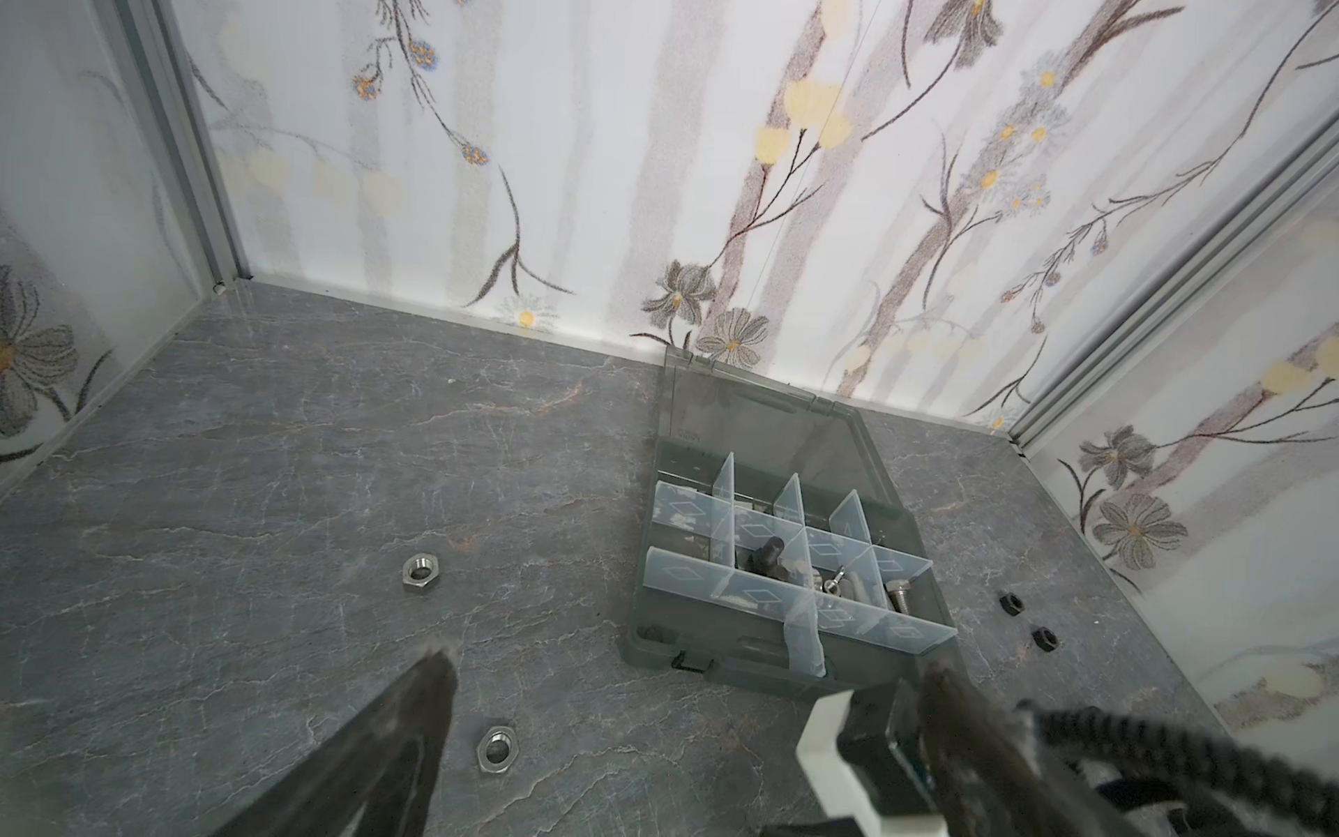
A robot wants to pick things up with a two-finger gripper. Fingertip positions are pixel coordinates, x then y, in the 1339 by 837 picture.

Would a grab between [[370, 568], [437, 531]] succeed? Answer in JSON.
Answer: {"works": false, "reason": "misses"}

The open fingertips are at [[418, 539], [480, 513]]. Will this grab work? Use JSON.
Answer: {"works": false, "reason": "misses"}

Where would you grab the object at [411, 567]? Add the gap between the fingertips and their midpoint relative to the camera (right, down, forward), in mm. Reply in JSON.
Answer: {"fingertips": [[385, 586], [454, 570]], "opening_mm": 46, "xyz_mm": [-199, 116, 352]}

